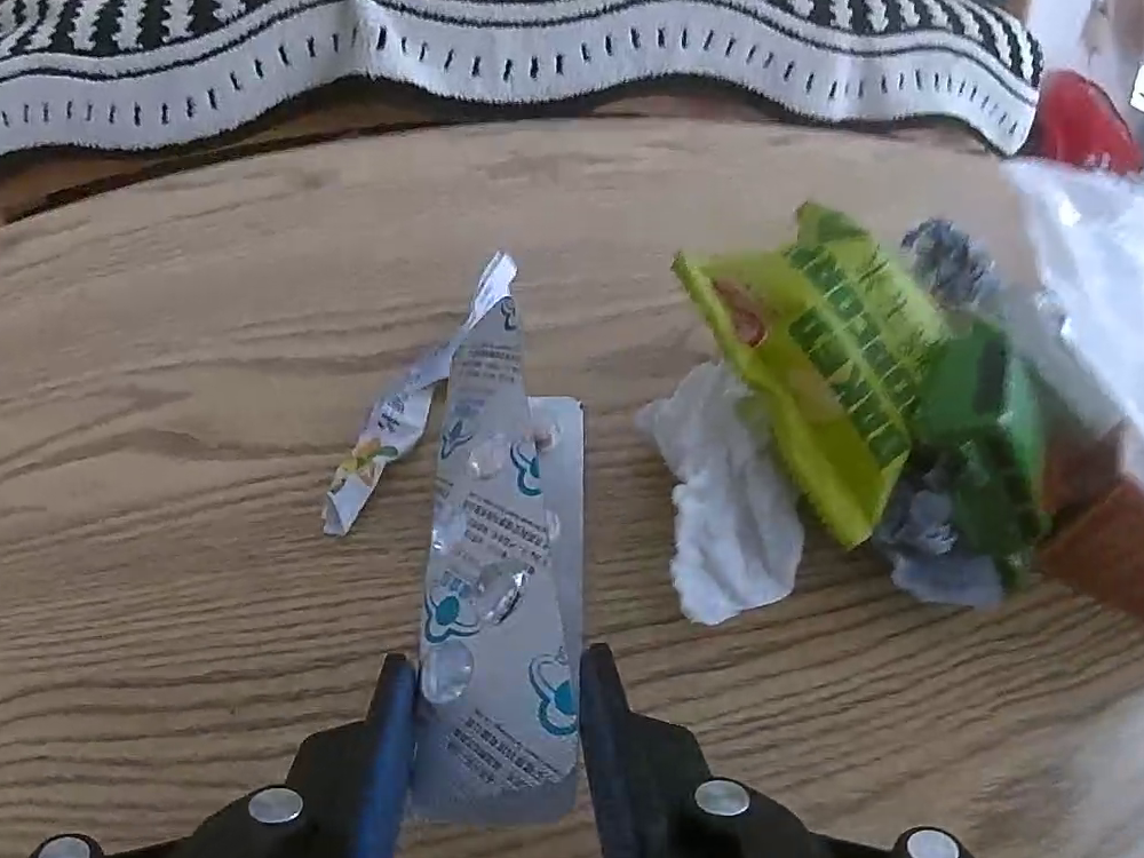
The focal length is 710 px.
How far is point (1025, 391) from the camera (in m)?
0.134
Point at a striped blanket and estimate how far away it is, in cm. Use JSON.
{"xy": [486, 17], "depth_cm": 65.7}
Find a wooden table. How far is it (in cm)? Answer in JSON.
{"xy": [29, 578], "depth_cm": 17.9}
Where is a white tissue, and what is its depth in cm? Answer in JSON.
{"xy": [727, 509], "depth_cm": 16.4}
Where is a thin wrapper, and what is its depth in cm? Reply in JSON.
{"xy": [395, 429], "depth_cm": 20.5}
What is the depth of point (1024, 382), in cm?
13.4
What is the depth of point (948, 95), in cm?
73.2
